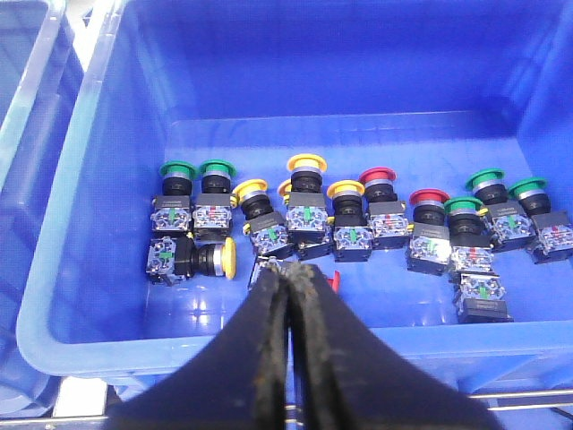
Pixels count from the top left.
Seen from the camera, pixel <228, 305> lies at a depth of 0.394 m.
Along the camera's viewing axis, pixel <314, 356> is 0.075 m out.
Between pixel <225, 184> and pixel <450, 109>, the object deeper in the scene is pixel <450, 109>.
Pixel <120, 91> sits 0.357 m from the camera.
